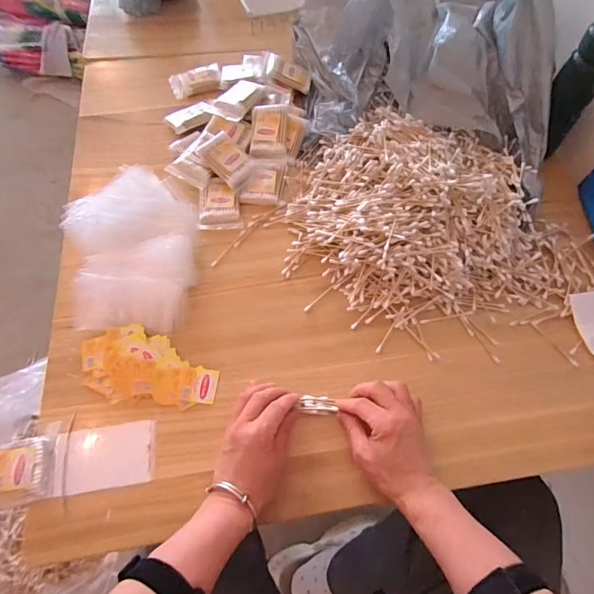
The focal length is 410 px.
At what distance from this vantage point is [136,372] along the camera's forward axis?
0.465 m

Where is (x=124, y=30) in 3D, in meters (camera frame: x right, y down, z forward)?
(-0.343, -0.528, 0.797)

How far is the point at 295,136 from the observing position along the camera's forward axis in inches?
23.38

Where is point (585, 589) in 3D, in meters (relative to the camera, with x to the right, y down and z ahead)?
(0.479, 0.485, 0.686)

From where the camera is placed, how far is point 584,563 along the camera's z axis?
2.251 feet

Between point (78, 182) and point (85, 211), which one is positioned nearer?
point (85, 211)

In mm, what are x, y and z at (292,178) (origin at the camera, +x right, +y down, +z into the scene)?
(-6, -175, 598)

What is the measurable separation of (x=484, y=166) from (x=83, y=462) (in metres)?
0.609

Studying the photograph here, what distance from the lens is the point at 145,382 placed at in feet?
1.524

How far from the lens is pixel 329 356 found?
49.0cm

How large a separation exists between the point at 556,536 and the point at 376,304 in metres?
0.348

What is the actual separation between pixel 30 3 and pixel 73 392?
5.164 ft

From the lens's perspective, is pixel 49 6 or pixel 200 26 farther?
pixel 49 6

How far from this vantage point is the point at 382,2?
20.68 inches

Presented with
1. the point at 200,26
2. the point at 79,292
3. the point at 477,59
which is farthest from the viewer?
the point at 200,26

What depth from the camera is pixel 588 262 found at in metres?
0.532

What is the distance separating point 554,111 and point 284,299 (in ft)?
1.447

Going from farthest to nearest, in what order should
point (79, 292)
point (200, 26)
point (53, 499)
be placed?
point (200, 26) → point (79, 292) → point (53, 499)

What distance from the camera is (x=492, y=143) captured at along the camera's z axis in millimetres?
573

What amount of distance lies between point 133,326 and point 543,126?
0.593 meters

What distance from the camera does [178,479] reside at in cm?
44.0

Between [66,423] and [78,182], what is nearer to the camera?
[66,423]

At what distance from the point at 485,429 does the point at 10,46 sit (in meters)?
1.878
